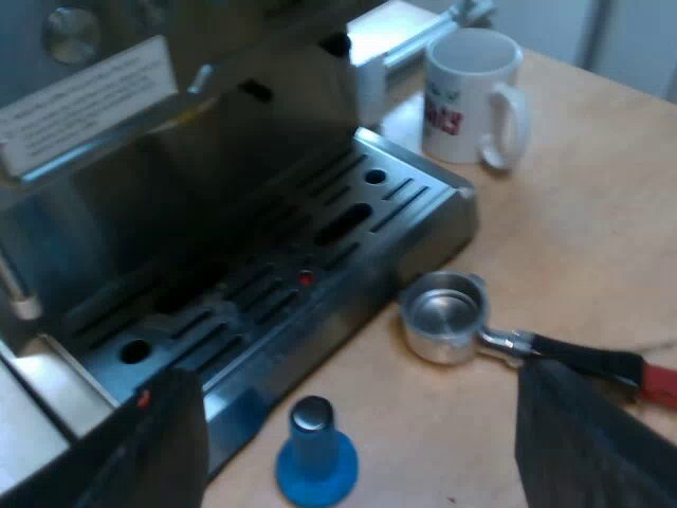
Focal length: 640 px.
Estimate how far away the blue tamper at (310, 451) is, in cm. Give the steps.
Physical size ≈ 4.5 cm
Edge pixels: (280, 451), (354, 451)
Size in pixels = 354 - 280 = 74 px
Depth = focal length * physical size / size in pixels = 640 * 4.5 / 74 = 38.9 cm
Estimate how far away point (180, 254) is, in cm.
45.2
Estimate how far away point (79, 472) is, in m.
0.08
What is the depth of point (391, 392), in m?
0.43
